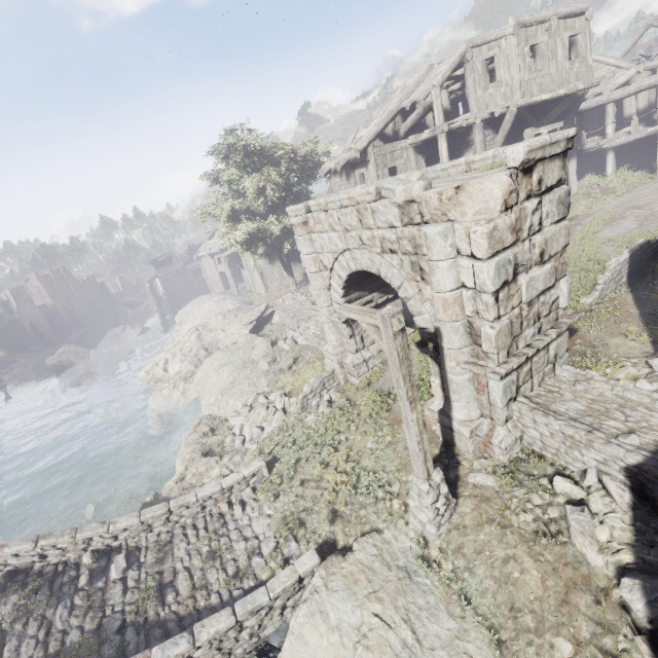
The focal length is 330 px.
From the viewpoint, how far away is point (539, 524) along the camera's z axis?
5.86m

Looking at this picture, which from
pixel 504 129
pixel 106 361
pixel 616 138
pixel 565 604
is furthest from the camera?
pixel 106 361

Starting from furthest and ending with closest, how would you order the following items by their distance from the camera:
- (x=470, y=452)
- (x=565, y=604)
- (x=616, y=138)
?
1. (x=616, y=138)
2. (x=470, y=452)
3. (x=565, y=604)

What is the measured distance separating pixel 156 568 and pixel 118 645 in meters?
1.64

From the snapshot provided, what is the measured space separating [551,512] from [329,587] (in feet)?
14.8

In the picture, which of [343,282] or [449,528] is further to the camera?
[343,282]

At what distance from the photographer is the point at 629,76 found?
18656 millimetres

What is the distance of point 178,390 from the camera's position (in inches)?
819

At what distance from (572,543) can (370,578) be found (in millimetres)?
3687

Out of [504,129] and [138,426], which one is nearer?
[504,129]

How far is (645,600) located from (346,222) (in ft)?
28.0

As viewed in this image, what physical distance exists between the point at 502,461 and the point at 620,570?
7.80ft

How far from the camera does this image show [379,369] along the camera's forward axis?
1201 cm

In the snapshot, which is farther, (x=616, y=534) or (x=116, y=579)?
(x=116, y=579)

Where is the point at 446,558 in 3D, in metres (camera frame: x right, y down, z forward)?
(2.30, 4.49, 6.43)

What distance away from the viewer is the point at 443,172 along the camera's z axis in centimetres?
817

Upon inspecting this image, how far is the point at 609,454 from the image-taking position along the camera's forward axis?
5.58 meters

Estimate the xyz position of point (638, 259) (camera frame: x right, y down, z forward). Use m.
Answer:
(9.74, -2.18, 10.34)

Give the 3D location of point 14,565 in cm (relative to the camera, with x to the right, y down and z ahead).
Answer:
(-738, 557, 773)

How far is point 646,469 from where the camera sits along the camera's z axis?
16.9 feet

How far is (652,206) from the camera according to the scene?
1392 centimetres

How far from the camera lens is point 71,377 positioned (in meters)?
34.3

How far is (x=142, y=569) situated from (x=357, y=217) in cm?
1022
